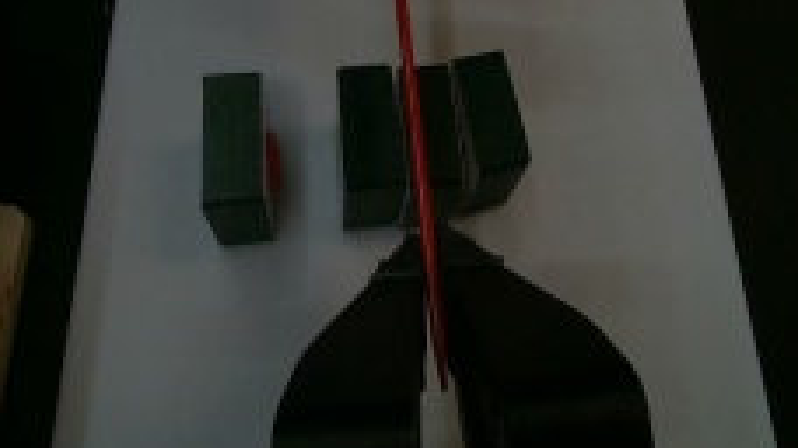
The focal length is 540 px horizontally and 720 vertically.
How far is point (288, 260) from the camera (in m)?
0.198
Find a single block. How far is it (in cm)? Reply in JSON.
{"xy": [232, 152], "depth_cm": 17.1}
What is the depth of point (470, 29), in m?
0.236
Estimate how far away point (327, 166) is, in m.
0.210
